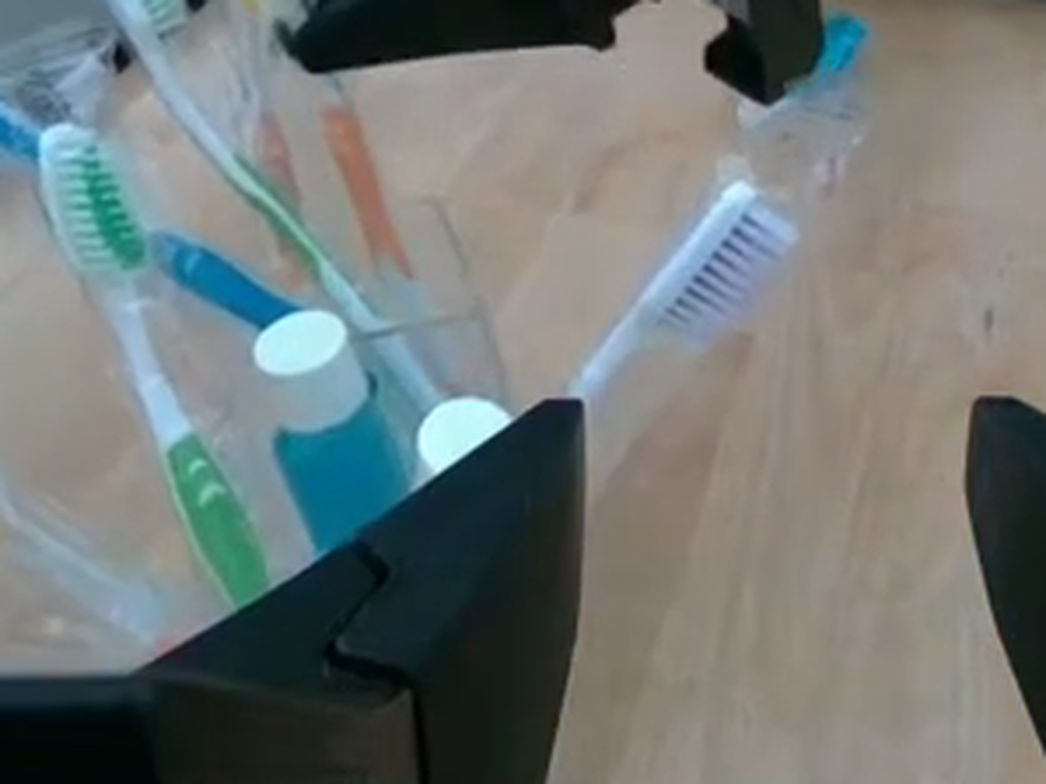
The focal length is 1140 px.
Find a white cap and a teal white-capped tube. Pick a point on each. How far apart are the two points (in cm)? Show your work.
White cap: pixel (302, 355), depth ≈ 27.1 cm
Teal white-capped tube: pixel (344, 467), depth ≈ 28.7 cm
Gap in the image plane ≈ 3.1 cm
Depth gap = 28.7 - 27.1 = 1.6 cm
Straight-line distance = √(gap in the image plane² + depth gap²) = √(3.1² + 1.6²) = 3.5 cm
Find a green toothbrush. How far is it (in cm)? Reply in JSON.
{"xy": [85, 194], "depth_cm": 20.7}
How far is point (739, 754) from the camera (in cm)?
28.8
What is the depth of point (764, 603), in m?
0.322
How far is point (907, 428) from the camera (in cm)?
37.1
